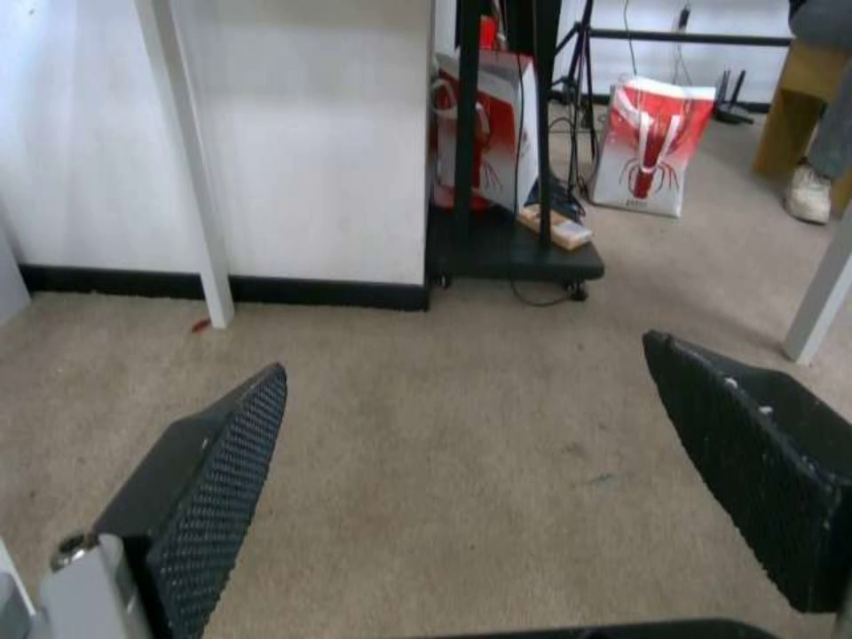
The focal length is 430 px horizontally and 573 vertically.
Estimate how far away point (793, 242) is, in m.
1.370
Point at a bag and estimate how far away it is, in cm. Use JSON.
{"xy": [655, 125], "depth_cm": 135.2}
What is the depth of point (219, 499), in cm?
8.5
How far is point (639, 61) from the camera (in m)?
2.654
